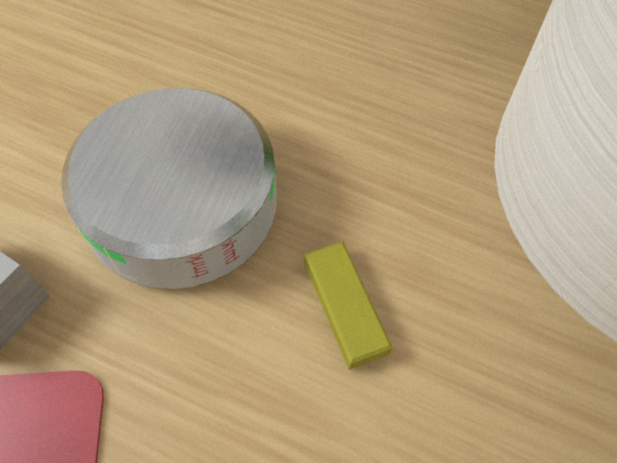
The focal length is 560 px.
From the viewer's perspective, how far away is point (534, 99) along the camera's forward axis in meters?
0.219

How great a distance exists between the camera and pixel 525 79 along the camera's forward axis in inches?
9.25

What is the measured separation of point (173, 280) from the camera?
221 mm

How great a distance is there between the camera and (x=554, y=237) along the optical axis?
0.221 m

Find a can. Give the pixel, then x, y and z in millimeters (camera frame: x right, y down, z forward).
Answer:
(172, 187), at (-53, -17, 217)

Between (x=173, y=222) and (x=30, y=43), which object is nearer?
(x=173, y=222)

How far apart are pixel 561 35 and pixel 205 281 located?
0.527 ft

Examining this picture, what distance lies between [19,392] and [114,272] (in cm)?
5.6

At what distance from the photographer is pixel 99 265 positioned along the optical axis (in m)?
0.238

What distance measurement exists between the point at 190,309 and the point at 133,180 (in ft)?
0.185

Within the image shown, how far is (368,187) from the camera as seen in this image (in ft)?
0.855

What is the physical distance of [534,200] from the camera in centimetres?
22.6

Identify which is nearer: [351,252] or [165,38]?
[351,252]

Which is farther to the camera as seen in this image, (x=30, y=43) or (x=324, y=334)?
(x=30, y=43)

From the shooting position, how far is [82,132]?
0.754ft

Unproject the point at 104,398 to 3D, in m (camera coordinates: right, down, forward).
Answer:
(-0.077, 0.063, 0.211)

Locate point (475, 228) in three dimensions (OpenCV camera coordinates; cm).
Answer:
(7.5, -0.2, 25.1)

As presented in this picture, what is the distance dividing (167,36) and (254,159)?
128 mm
